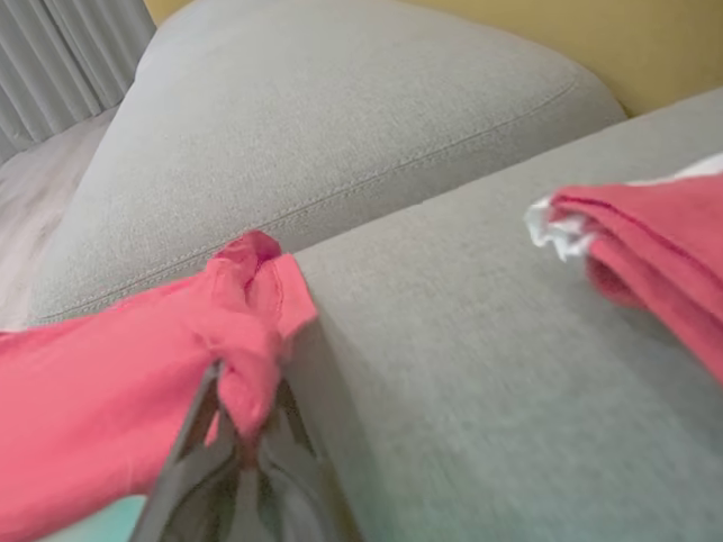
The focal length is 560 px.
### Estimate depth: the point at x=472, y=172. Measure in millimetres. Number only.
452

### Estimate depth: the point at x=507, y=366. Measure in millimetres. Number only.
182

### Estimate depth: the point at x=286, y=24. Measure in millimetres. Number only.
929

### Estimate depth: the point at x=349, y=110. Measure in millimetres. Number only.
509

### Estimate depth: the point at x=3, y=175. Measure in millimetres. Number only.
2846

